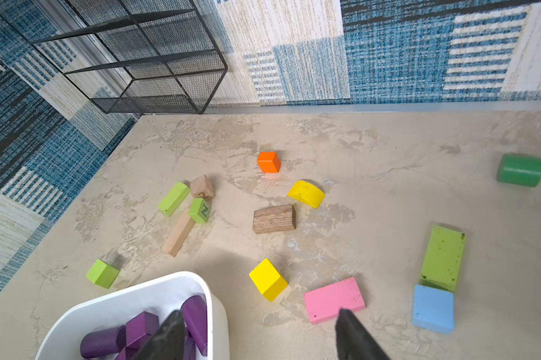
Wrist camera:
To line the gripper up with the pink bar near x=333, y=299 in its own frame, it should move 8 centimeters to the right and 15 centimeters down.
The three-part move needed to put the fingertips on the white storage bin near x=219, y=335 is 5 centimeters to the left, 18 centimeters down and 12 centimeters forward.
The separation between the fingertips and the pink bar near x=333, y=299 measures 22 centimeters.
